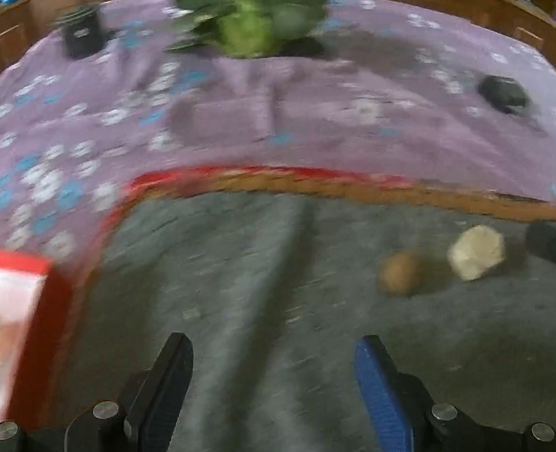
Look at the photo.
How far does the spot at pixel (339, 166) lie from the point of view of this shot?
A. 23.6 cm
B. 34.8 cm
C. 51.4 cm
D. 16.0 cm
A. 23.6 cm
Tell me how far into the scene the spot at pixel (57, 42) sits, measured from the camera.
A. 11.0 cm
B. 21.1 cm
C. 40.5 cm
C. 40.5 cm
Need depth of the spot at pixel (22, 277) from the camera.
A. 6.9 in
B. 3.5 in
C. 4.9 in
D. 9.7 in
A. 6.9 in
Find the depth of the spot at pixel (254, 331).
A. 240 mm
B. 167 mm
B. 167 mm
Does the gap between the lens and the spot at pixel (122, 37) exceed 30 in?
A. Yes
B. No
B. No
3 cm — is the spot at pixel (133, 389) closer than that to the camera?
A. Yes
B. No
B. No
